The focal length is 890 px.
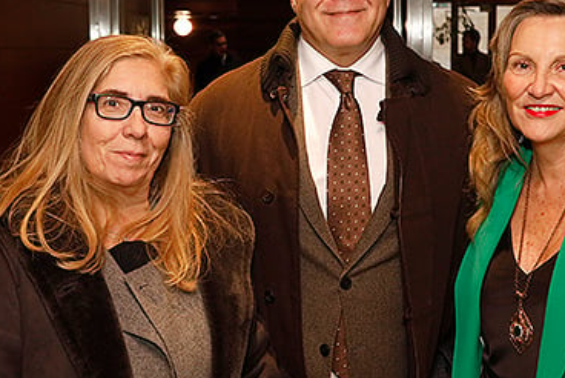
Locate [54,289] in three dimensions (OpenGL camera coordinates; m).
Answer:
(-0.40, -0.18, -1.61)

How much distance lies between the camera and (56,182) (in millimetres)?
1734

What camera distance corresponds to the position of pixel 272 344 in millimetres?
2281

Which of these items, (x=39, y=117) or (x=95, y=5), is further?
(x=95, y=5)

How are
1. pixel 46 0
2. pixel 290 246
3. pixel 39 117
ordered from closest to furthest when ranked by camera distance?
pixel 39 117 < pixel 290 246 < pixel 46 0

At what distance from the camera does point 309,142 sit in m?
2.36

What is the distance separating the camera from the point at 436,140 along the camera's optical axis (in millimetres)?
2330

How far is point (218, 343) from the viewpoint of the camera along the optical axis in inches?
70.6

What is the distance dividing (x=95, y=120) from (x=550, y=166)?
1.01 metres

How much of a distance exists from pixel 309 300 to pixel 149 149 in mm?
678

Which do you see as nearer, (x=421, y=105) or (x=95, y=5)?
(x=421, y=105)

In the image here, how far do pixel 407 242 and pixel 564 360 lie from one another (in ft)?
1.75

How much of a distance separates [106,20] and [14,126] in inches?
54.2

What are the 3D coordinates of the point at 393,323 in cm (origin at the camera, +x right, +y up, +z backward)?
(28, -34, -225)

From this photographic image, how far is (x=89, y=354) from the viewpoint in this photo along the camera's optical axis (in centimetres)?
161

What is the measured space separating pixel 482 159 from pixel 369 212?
32cm

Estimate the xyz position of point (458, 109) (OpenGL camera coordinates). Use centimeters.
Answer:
(48, 22, -242)

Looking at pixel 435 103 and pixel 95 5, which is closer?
pixel 435 103

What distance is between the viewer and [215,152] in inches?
96.4

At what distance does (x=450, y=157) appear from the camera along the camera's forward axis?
235 centimetres

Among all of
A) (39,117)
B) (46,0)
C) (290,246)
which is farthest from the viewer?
(46,0)

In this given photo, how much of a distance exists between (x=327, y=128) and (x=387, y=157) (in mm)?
181

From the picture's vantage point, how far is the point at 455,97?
95.9 inches
